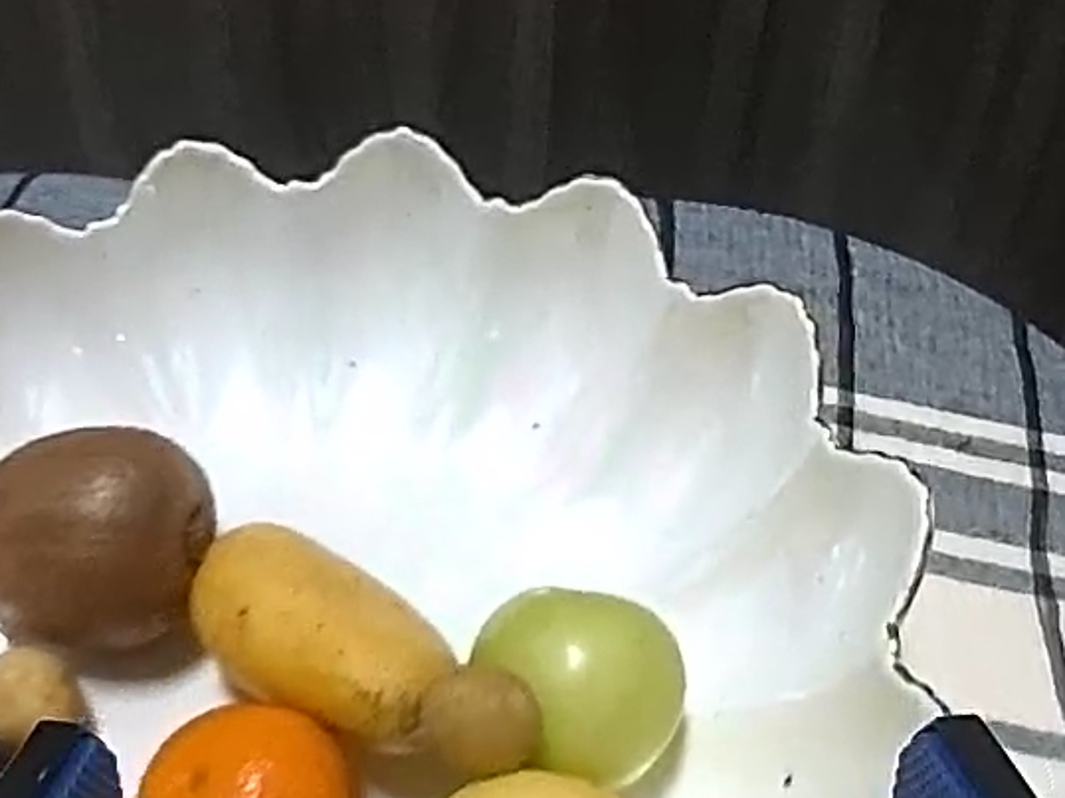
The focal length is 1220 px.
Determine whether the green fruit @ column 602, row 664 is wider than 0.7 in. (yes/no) yes
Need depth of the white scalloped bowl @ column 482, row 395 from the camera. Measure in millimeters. From the lens, the white scalloped bowl @ column 482, row 395 is about 339 mm away.
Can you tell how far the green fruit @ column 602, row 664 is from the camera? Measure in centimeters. The camera sees the green fruit @ column 602, row 664 at a depth of 24.4 cm.
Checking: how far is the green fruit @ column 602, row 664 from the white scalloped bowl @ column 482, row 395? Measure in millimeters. The 3D distance between the green fruit @ column 602, row 664 and the white scalloped bowl @ column 482, row 395 comes to 113 mm.
